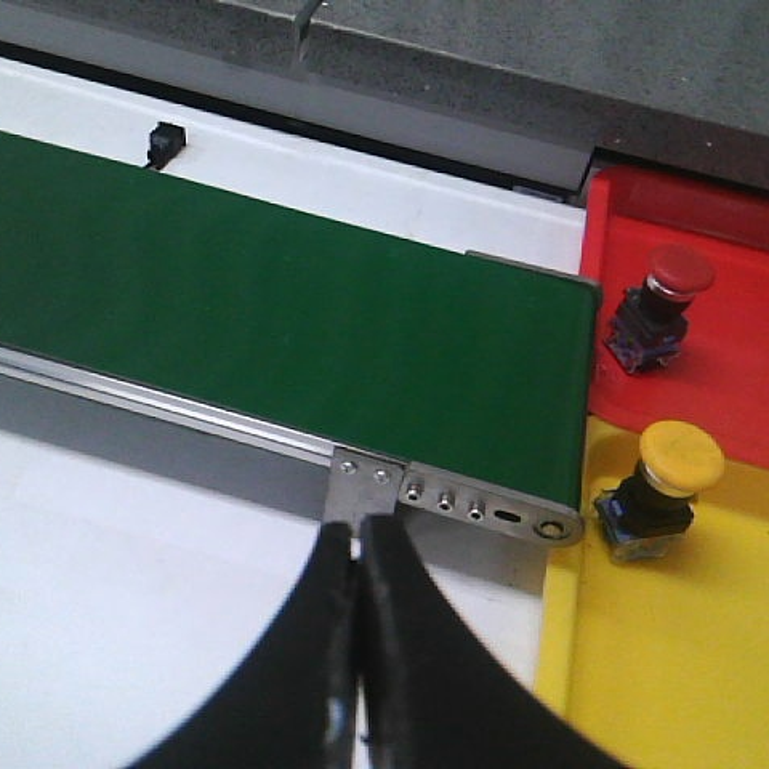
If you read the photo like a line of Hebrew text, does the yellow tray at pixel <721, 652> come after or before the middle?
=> before
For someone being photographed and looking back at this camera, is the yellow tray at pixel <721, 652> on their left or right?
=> left
